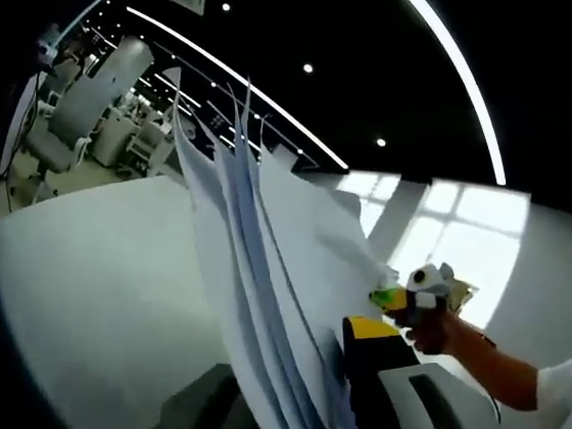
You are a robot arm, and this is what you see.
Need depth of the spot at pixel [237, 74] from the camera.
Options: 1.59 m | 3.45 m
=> 3.45 m
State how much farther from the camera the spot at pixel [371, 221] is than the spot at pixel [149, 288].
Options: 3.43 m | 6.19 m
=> 3.43 m
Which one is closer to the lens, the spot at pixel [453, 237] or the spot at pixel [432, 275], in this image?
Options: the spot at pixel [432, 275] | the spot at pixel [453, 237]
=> the spot at pixel [432, 275]
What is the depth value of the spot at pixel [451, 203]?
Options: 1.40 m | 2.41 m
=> 2.41 m
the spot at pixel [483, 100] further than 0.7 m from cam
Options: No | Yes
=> Yes
